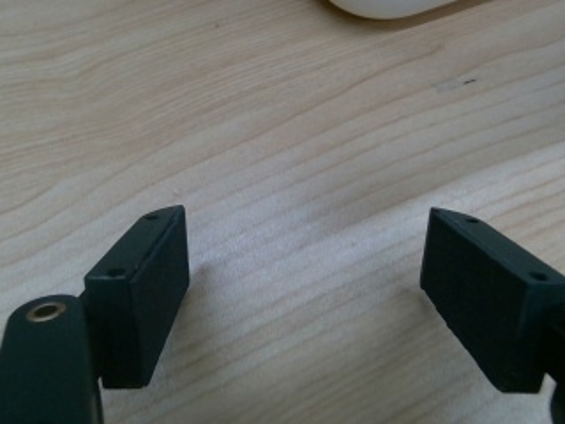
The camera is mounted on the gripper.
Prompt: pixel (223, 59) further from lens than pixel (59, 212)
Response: Yes

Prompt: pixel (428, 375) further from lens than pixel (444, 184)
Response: No

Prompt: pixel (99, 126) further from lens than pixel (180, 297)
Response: Yes

